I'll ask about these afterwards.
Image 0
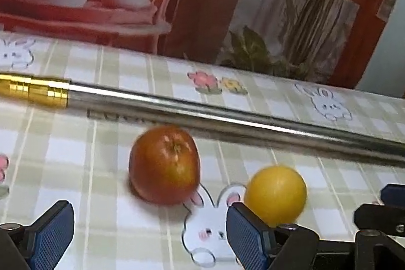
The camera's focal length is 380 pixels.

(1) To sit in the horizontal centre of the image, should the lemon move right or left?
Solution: Left.
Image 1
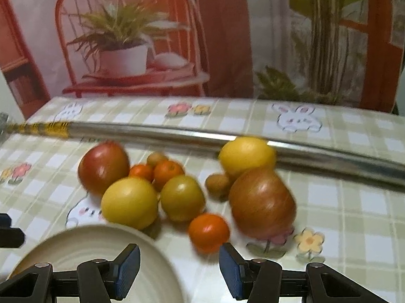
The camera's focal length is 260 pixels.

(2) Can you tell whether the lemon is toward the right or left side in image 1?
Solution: Left.
